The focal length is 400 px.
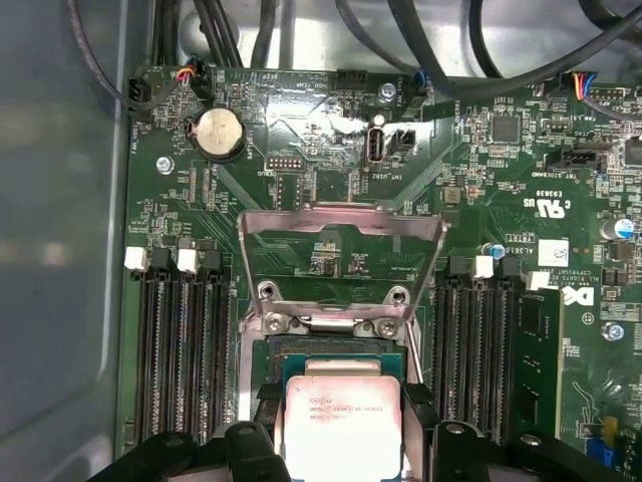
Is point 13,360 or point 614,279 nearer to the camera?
point 13,360

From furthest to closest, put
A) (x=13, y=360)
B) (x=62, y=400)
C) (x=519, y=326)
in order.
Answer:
(x=519, y=326) > (x=62, y=400) > (x=13, y=360)

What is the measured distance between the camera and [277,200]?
0.172m

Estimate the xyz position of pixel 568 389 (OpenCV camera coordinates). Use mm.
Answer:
(107, 62, 170)

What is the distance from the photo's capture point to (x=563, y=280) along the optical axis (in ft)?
0.560

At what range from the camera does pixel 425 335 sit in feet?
0.554

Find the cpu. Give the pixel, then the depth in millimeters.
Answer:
(342, 421), 140 millimeters

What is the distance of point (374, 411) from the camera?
0.141m

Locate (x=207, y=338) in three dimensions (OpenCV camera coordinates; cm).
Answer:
(-4.8, 3.9, 16.8)

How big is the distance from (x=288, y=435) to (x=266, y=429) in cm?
3.4

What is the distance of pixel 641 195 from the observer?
171 mm

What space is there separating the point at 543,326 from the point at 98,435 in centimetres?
18.1

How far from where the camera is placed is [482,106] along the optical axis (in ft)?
0.567

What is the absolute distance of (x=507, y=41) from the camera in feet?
0.611

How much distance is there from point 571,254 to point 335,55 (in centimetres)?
13.9

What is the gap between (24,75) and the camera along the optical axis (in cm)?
11.3

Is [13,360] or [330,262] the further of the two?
[330,262]

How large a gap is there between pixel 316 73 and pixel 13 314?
142 millimetres
